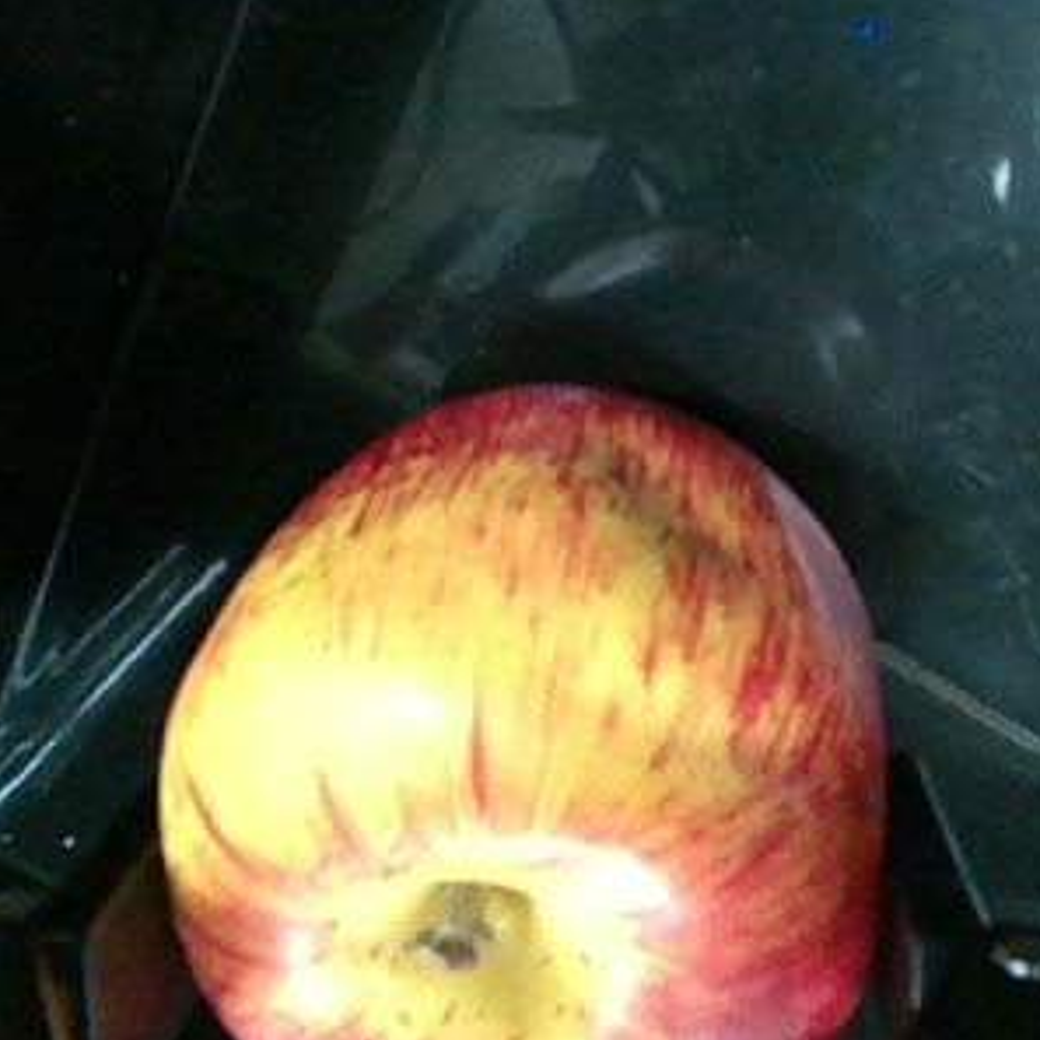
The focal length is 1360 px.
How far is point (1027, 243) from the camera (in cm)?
15.3
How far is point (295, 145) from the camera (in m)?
0.167
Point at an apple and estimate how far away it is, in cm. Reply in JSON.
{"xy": [523, 747], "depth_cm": 10.9}
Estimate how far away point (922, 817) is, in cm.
13.9
